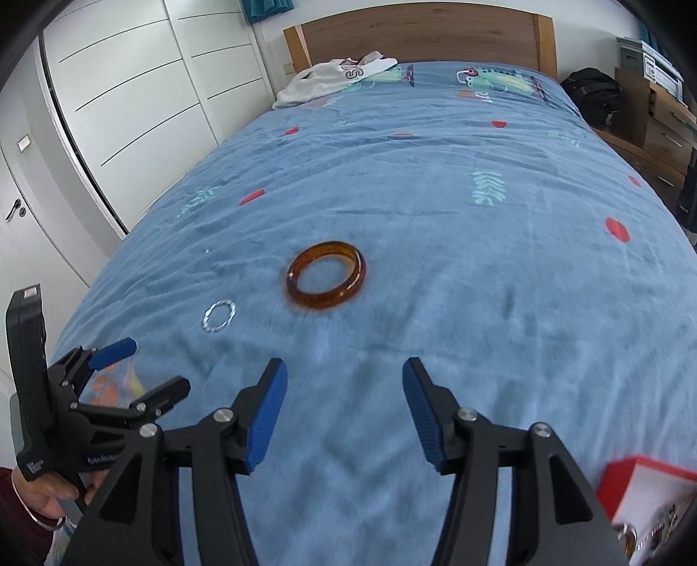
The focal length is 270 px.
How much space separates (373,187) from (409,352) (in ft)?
0.772

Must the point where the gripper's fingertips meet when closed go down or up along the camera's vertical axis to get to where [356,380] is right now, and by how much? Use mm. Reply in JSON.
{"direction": "down", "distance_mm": 25}

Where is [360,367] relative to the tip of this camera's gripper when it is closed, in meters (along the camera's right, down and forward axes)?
(0.010, 0.017, 0.058)

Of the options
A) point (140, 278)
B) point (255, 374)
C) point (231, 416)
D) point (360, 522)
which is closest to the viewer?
point (231, 416)

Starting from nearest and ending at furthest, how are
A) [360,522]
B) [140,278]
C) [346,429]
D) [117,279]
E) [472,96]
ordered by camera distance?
1. [360,522]
2. [346,429]
3. [140,278]
4. [117,279]
5. [472,96]

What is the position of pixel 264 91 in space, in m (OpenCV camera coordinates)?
(-0.549, -1.379, 1.389)

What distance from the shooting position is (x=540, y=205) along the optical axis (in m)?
0.256

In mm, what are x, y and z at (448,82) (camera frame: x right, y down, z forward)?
(413, -839, 757)

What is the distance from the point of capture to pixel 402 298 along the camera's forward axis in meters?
0.215

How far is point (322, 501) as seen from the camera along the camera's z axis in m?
0.133

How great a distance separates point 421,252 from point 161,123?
1301mm

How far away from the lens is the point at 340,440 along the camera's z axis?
157mm

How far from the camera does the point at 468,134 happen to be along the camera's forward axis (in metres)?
0.415

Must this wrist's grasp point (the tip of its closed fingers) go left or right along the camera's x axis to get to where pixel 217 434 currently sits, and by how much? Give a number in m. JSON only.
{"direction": "left", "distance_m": 0.039}

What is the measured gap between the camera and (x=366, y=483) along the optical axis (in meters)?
0.135

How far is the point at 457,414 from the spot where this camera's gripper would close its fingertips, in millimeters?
65

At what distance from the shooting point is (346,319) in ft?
0.707

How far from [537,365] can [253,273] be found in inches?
10.95

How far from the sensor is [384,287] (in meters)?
0.226

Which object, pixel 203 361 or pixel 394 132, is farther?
pixel 394 132

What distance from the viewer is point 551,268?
198 millimetres

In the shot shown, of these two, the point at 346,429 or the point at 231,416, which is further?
the point at 346,429

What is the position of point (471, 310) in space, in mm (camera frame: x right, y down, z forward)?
(99, 14, 193)

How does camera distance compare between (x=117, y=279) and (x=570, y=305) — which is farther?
(x=117, y=279)

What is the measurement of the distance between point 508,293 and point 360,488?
0.185 meters

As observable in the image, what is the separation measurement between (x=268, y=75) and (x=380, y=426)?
207.0cm

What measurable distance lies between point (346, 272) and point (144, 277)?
0.337m
